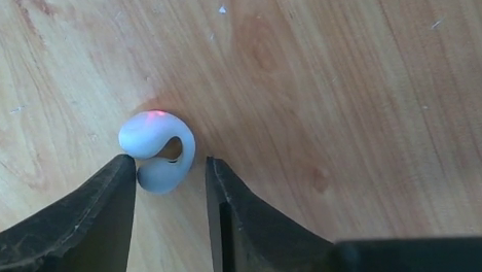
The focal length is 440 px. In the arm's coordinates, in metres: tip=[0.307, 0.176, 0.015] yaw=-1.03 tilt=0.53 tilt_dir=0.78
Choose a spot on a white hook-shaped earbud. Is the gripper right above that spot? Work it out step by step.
White hook-shaped earbud: pixel (153, 127)
Spot straight below the gripper: (172, 168)
Gap right in the picture ≈ -0.005 m
Gap up in the picture ≈ 0.016 m
Picture right, in the arm's axes = (cos(yaw), sin(yaw)) = (cos(-1.03), sin(-1.03)) = (0.515, -0.857)
Picture up, in the arm's axes = (-sin(yaw), cos(yaw)) = (0.857, 0.515)
Move = gap right × picture right + gap up × picture up = -0.005 × (0.515, -0.857) + 0.016 × (0.857, 0.515) = (0.011, 0.013) m
Target = tip + move = (0.307, 0.176) + (0.011, 0.013) = (0.318, 0.189) m
Length of the move = √(0.011² + 0.013²) = 0.017 m
Lined up (within 0.02 m)? 0.017 < 0.02, so yes
